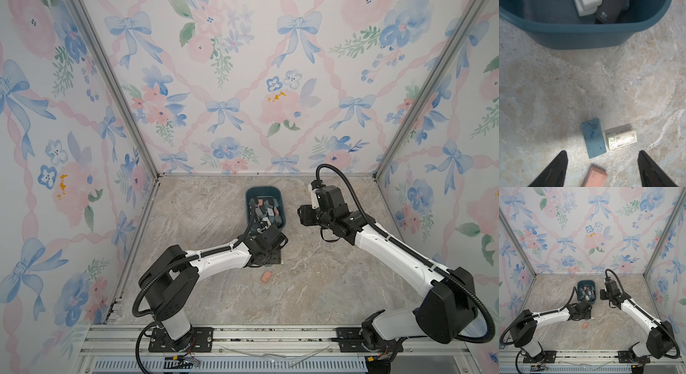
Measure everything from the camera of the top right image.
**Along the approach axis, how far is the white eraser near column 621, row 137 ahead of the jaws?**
The approach depth from the fingertips to the white eraser near column 621, row 137 is about 4.2 cm.

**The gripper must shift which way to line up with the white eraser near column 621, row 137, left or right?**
With the gripper as reference, the white eraser near column 621, row 137 sits to the right.

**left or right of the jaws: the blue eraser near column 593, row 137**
The lateral correction needed for the blue eraser near column 593, row 137 is to the left.

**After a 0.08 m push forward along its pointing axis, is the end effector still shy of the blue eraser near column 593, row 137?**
No

